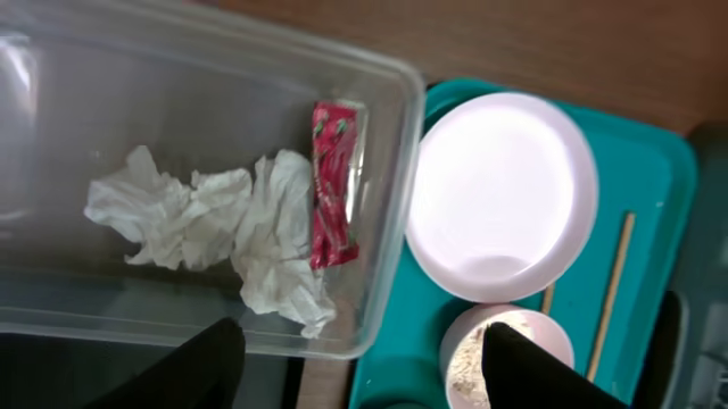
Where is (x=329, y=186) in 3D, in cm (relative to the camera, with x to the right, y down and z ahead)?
(-2.7, -1.5, 28.3)

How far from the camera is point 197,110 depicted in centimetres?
28.7

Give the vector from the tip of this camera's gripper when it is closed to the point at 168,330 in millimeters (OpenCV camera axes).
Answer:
(-119, 43, 130)

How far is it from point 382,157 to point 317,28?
122 millimetres

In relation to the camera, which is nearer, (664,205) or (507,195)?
(507,195)

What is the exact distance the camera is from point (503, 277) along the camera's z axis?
348 mm

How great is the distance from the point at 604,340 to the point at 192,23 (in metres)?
0.46

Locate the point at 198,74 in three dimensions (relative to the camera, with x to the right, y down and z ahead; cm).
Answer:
(-12.7, -10.1, 28.0)

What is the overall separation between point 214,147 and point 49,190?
123mm

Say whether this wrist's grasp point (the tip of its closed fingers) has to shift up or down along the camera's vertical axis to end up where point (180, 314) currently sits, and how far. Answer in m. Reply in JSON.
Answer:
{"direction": "down", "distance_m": 0.041}

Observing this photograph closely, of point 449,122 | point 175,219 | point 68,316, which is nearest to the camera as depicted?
point 68,316

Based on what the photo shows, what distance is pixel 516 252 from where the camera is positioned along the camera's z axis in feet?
1.15

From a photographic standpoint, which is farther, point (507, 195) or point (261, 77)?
point (507, 195)

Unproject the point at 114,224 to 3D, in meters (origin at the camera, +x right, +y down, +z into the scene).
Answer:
(-0.179, 0.013, 0.262)

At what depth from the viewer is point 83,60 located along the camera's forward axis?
0.27 meters

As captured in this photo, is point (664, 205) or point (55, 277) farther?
point (664, 205)

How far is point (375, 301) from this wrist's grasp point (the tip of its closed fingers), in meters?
0.13

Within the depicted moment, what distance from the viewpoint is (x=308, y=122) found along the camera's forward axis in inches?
11.82

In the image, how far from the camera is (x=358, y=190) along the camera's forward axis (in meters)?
0.31

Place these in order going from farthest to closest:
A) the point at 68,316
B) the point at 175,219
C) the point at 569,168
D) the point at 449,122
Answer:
the point at 569,168 > the point at 449,122 > the point at 175,219 > the point at 68,316

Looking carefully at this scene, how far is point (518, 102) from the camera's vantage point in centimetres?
31.5

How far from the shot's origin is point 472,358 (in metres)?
0.34

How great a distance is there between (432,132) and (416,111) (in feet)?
0.32

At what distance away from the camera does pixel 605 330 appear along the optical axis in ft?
1.25

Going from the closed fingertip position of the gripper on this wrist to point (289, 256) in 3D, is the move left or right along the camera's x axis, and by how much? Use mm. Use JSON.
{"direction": "left", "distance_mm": 56}

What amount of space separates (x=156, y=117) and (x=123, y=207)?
0.07 metres

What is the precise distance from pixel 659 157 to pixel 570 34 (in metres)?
0.16
